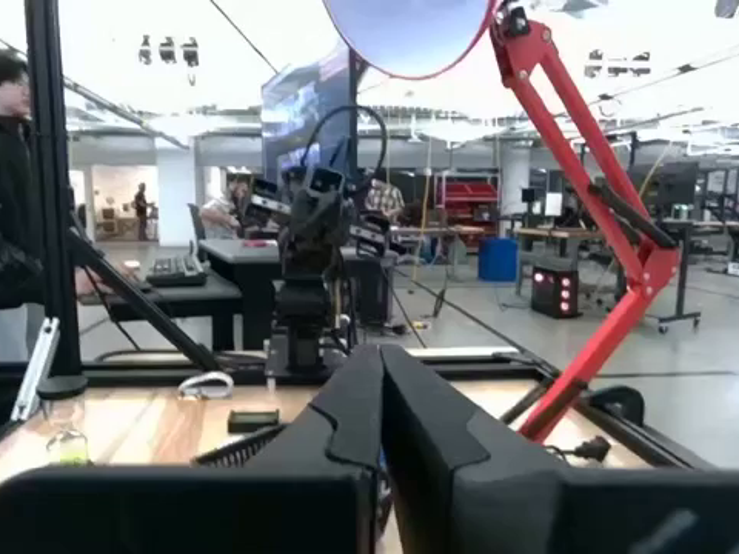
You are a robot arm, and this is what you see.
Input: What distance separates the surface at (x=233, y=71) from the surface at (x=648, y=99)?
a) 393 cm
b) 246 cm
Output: a
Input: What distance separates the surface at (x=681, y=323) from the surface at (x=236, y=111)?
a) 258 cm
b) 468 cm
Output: b
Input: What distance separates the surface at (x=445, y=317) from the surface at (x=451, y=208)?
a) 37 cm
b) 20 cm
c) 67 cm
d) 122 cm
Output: d
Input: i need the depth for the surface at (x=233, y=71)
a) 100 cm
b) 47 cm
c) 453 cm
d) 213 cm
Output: c
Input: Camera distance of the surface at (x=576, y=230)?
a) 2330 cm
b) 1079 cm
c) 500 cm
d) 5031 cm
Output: c
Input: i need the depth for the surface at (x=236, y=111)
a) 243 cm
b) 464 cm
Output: b
